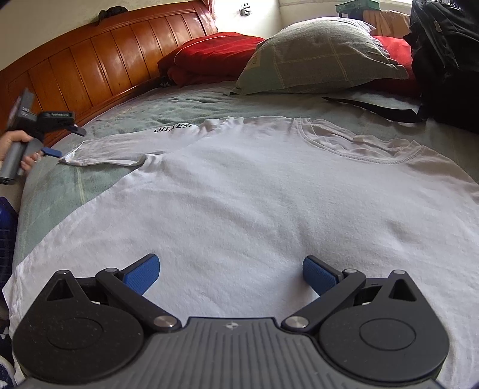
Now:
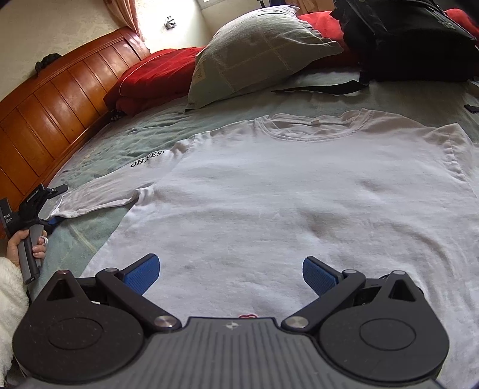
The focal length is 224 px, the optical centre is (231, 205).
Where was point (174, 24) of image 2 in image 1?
[249, 12]
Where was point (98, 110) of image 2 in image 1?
[149, 72]
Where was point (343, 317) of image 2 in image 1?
on the gripper
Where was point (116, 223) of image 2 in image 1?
[113, 181]
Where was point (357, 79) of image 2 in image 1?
[415, 111]
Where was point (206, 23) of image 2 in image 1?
[281, 21]
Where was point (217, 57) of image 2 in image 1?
[277, 49]
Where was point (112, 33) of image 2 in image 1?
[184, 3]
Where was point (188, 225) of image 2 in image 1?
[175, 206]
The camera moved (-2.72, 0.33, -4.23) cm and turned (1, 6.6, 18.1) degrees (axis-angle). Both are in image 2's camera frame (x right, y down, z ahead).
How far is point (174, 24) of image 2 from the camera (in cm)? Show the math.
Match in image 1: (249, 12)
Lens distortion: too large to triangulate
Estimated depth ≈ 151.9 cm
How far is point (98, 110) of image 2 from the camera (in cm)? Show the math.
Match in image 1: (149, 72)
Lens distortion: too large to triangulate
Estimated depth ≈ 103.2 cm
